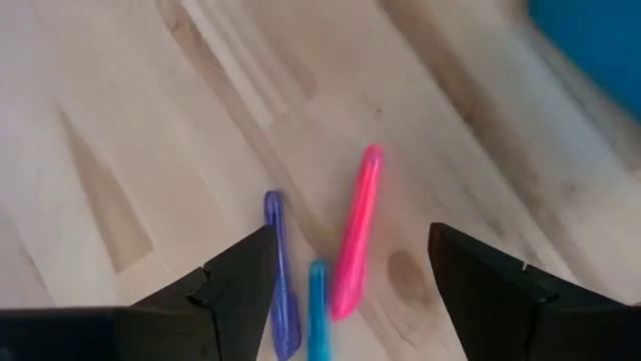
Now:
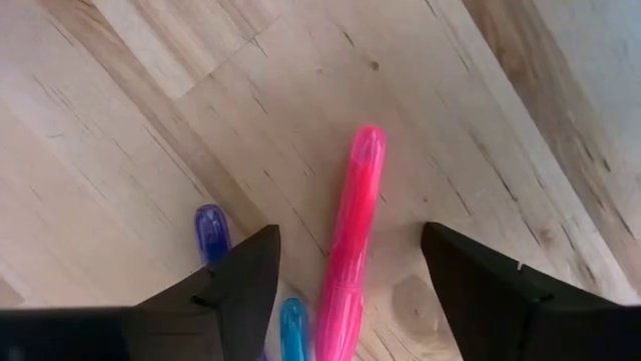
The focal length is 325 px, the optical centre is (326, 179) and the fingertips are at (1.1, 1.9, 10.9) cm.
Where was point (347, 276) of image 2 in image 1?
[354, 255]
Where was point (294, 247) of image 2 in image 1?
[324, 221]
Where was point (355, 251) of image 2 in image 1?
[361, 235]
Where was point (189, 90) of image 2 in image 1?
[271, 123]
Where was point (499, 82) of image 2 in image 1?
[457, 120]
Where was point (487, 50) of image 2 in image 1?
[449, 103]
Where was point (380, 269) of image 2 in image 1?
[378, 243]
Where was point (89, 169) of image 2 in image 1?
[208, 165]
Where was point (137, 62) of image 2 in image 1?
[246, 107]
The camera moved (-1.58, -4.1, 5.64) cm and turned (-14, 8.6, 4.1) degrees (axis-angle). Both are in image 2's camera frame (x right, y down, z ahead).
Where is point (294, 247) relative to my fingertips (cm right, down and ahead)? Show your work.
Same point in image 1: (324, 221)
Lens distortion: small
With the camera's turn undone = (324, 221) rotated by (14, -8.6, -4.1) degrees = (275, 143)
Parallax in y = 143 − 247 = -104 px
Pixels from centre = 143 − 179 = -36 px
Depth = (focal length × move down − pixels from centre × move ahead) ÷ parallax = (325 × (-4.1) − (-36) × 5.64) ÷ (-104) = (-1332.5 − (-203.04)) ÷ (-104) = -1129.46 ÷ (-104) = 10.9 cm
Right of the camera = (x − centre x) × depth ÷ focal length = (294 − 326) × 10.9 ÷ 325 = -1.1 cm
Down from the camera = (y − centre y) × depth ÷ focal length = (247 − 179) × 10.9 ÷ 325 = 2.3 cm
From the fingertips = (right, down, depth) − fingertips = (-1.1, 2.3, 10.9) − (1.1, 1.9, 10.9) = (-2.2, 0.4, 0.0) cm
Would closing now pinch that exact spot? maybe
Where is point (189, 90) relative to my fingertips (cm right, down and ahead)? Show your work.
Same point in image 1: (271, 123)
Lens distortion: small
With the camera's turn undone = (271, 123) rotated by (14, -8.6, -4.1) degrees = (205, 38)
Parallax in y = 38 − 90 = -52 px
Pixels from centre = 38 − 179 = -141 px
Depth = (focal length × move down − pixels from centre × move ahead) ÷ parallax = (325 × (-4.1) − (-141) × 5.64) ÷ (-52) = (-1332.5 − (-795.24)) ÷ (-52) = -537.26 ÷ (-52) = 10.3 cm
Right of the camera = (x − centre x) × depth ÷ focal length = (189 − 326) × 10.3 ÷ 325 = -4.3 cm
Down from the camera = (y − centre y) × depth ÷ focal length = (90 − 179) × 10.3 ÷ 325 = -2.8 cm
From the fingertips = (right, down, depth) − fingertips = (-4.3, -2.8, 10.3) − (1.1, 1.9, 10.9) = (-5.4, -4.7, -0.6) cm
Would closing now pinch that exact spot? no
